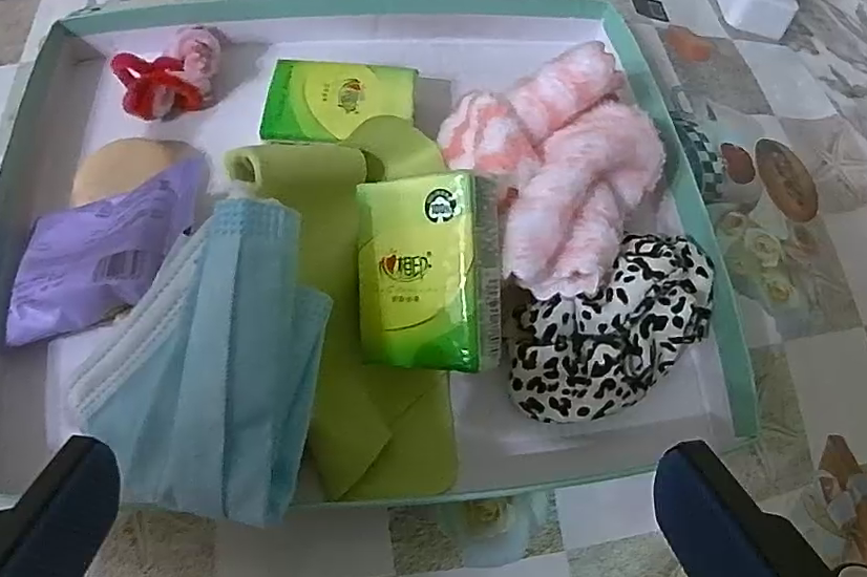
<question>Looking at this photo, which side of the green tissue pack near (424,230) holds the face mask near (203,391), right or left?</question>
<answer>left</answer>
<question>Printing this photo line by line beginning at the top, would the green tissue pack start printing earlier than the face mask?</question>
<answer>yes</answer>
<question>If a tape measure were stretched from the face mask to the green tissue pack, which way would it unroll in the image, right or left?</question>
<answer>right</answer>
